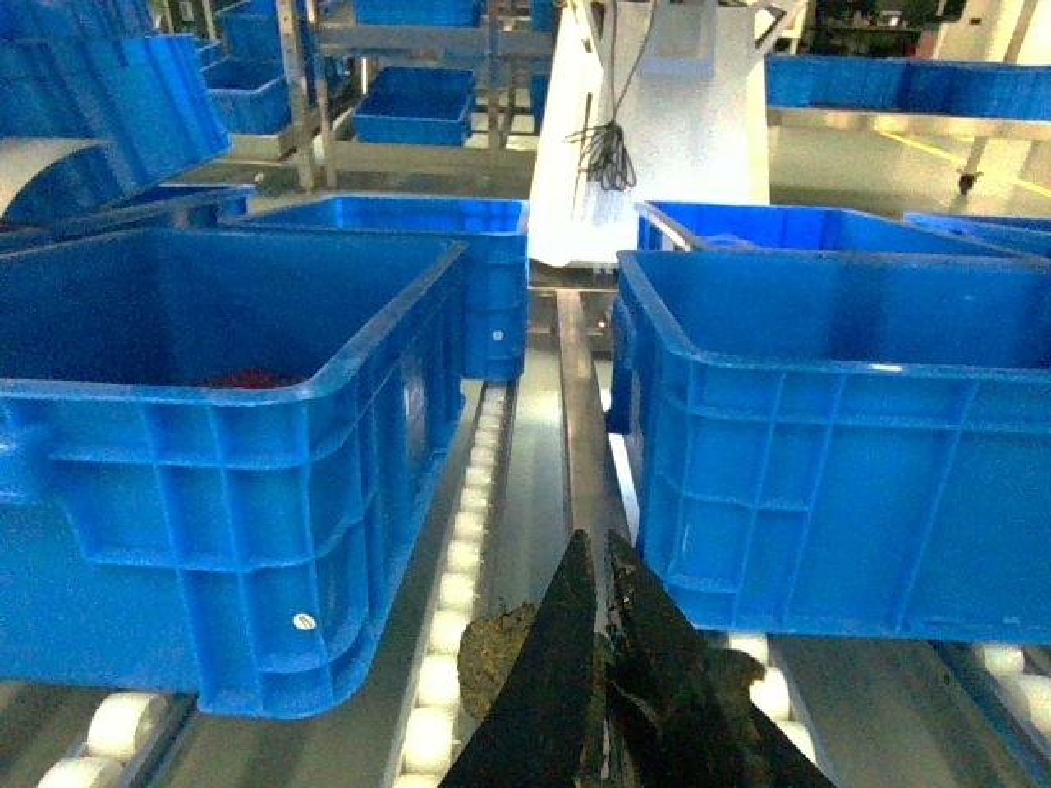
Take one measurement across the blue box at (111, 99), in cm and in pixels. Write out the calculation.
Actual size ≈ 18.2 cm
Endpoints: (107, 41), (119, 199)
Apparent size = √((119 − 107)² + (199 − 41)²) = 158 px
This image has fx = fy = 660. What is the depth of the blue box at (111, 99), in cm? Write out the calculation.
Depth = focal length × actual size / apparent size = 660 × 18.2 / 158 = 76.0 cm
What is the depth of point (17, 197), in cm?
62.9
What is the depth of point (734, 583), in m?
0.359
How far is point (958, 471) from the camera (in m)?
0.333
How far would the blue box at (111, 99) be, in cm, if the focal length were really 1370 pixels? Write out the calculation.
Depth = focal length × actual size / apparent size = 1370 × 18.2 / 158 = 157.8 cm
